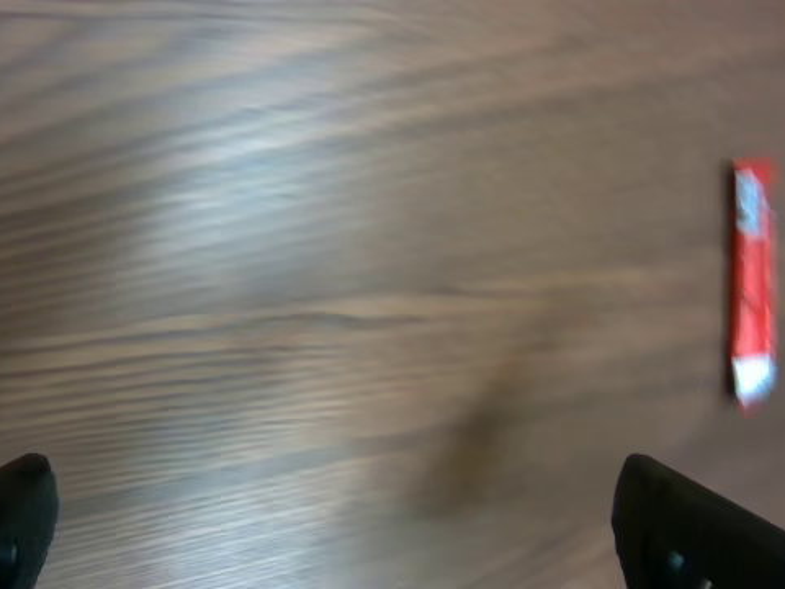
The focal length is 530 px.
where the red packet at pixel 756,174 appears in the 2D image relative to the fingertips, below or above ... above
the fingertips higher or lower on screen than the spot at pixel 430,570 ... higher
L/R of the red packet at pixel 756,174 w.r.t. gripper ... right
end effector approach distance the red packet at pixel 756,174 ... 0.251 meters
